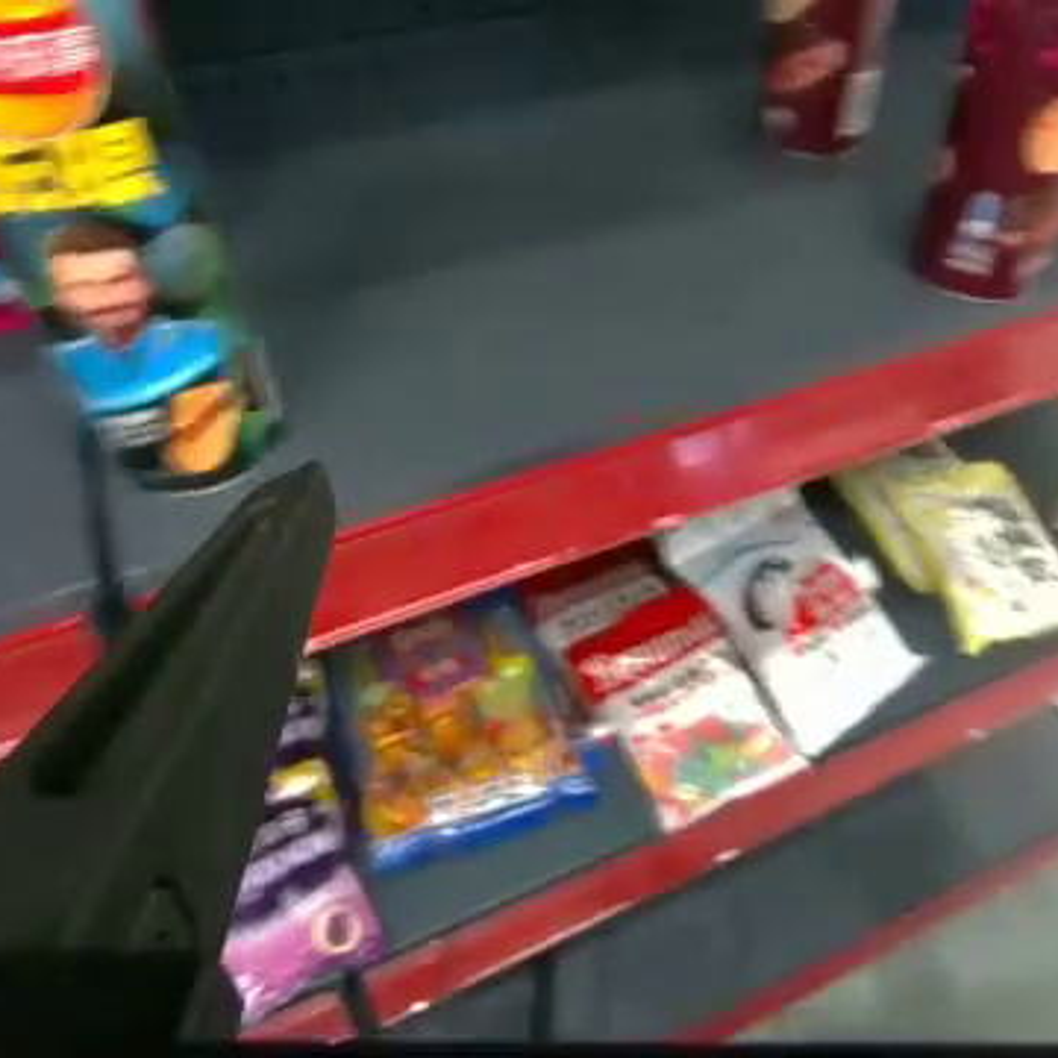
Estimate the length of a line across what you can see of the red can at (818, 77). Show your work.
Actual span ≈ 6.3 cm
Edge pixels: (762, 77), (880, 77)
Span in pixels = 880 - 762 = 118 px
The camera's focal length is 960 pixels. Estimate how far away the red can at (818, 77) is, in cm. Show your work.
Distance = focal length · actual span / span in pixels = 960 · 6.3 / 118 = 51.3 cm
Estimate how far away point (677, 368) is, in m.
0.40
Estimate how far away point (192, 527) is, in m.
0.34
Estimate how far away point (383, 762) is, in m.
0.69
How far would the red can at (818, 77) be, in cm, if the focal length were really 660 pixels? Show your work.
Distance = focal length · actual span / span in pixels = 660 · 6.3 / 118 = 35.2 cm
